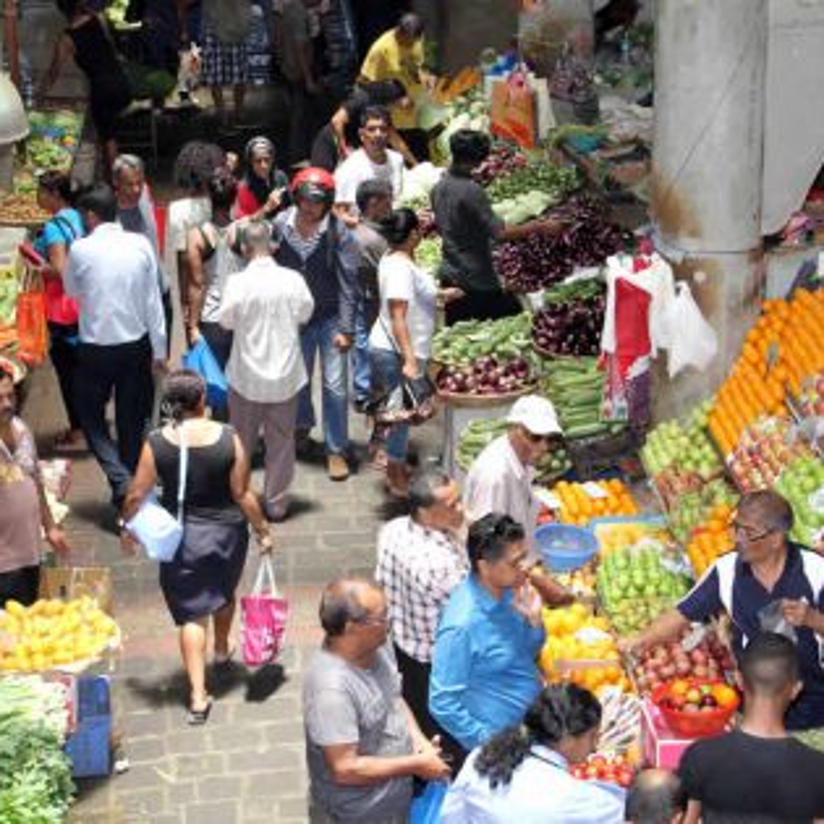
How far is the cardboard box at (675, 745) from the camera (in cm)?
835.2
